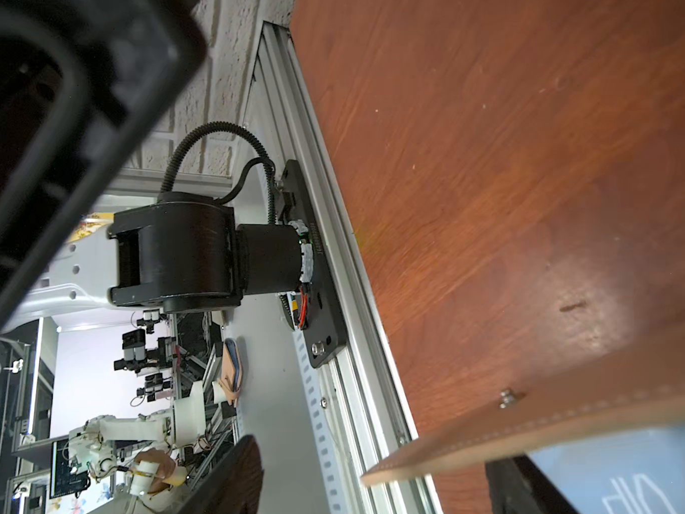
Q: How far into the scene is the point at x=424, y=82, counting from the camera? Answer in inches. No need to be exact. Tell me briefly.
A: It's about 8 inches away.
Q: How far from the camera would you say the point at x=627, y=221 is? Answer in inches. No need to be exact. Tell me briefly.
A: Approximately 4 inches.
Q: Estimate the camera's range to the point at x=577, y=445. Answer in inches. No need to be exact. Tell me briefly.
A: Its depth is about 5 inches.
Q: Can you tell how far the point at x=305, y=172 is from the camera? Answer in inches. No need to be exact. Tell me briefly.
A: It's about 14 inches away.
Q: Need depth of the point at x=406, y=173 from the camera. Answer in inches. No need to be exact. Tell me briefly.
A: Maybe 9 inches.
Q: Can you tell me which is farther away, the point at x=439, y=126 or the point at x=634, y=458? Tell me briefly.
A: It's the point at x=439, y=126.
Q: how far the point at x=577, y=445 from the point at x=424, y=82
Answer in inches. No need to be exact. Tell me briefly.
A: They're about 7 inches apart.
